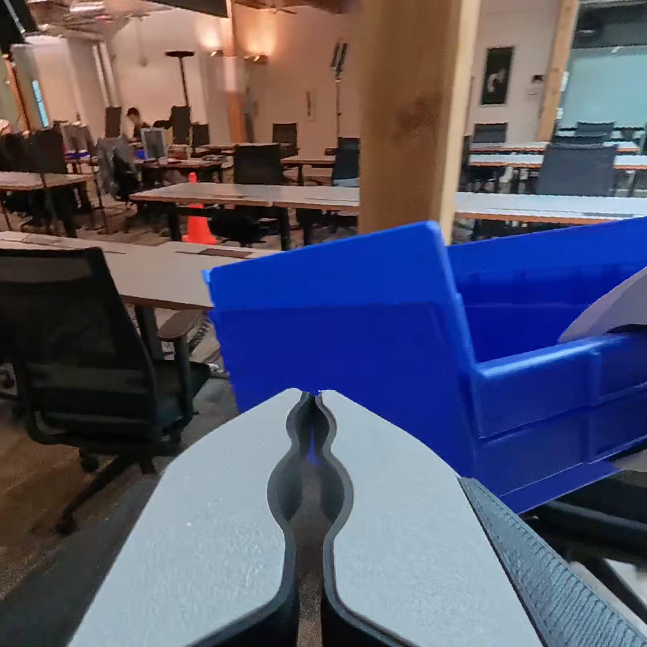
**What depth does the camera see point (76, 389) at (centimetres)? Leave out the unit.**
159

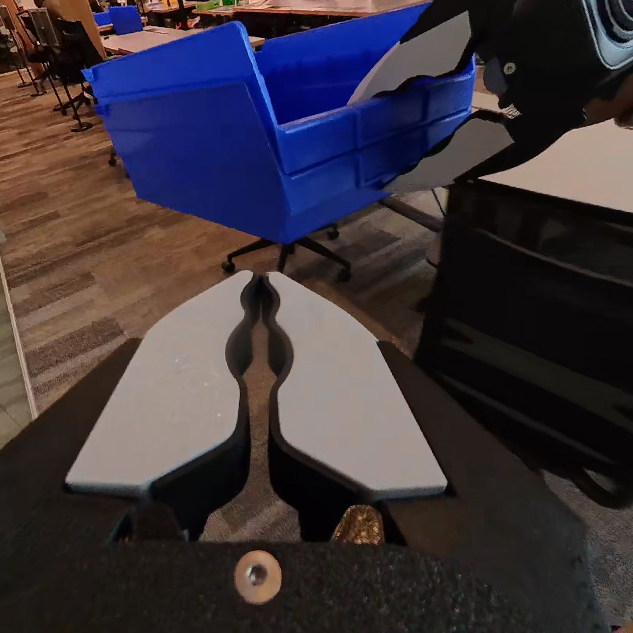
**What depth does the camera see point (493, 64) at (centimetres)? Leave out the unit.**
25

